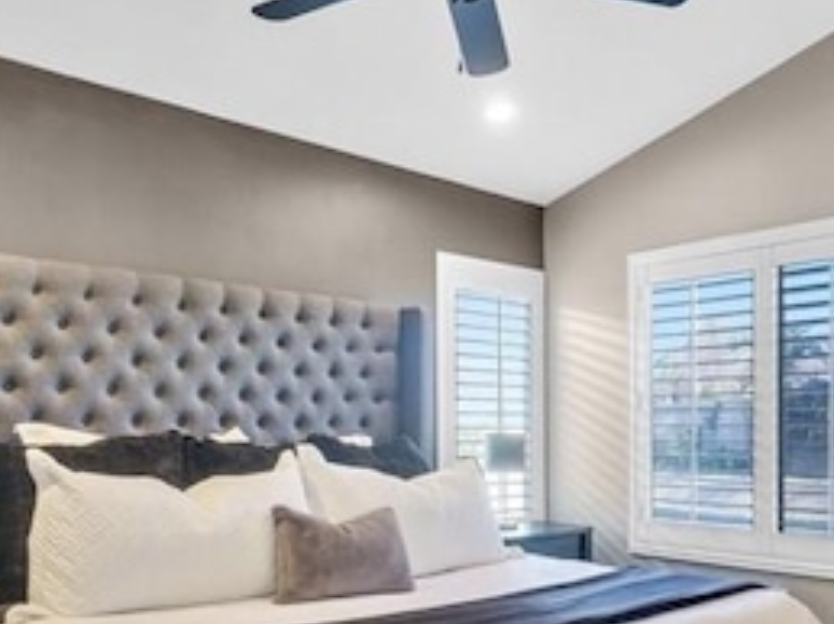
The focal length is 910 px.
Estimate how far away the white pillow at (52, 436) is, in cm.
309.9
